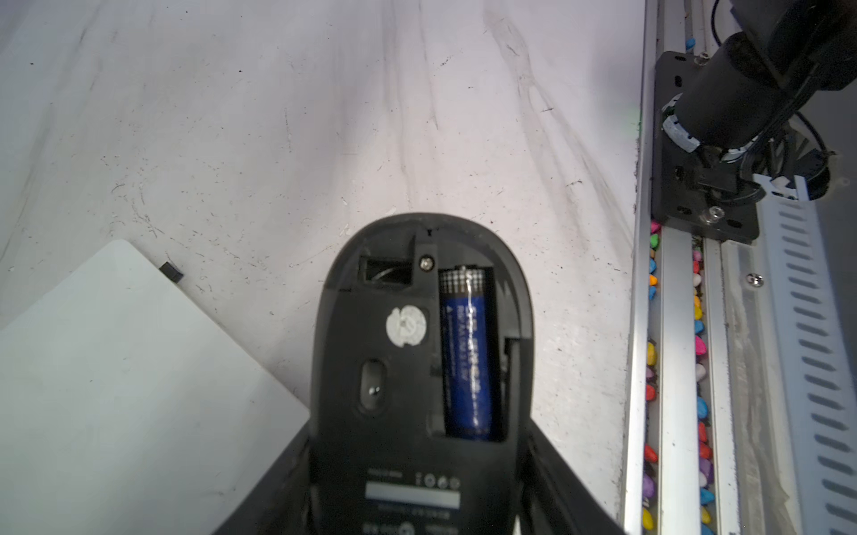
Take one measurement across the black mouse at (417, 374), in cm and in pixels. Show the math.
True size ≈ 5.7 cm
Edge pixels: (312, 372), (532, 378)
Size in the image = √((532 − 312)² + (378 − 372)²) = 220 px
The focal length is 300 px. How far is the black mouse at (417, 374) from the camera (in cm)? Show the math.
Depth = focal length × true size ÷ size in the image = 300 × 5.7 ÷ 220 = 7.8 cm
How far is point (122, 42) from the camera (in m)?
0.33
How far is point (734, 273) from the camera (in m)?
0.22
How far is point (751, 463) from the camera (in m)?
0.17
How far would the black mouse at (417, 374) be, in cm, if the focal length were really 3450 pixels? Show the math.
Depth = focal length × true size ÷ size in the image = 3450 × 5.7 ÷ 220 = 89.4 cm
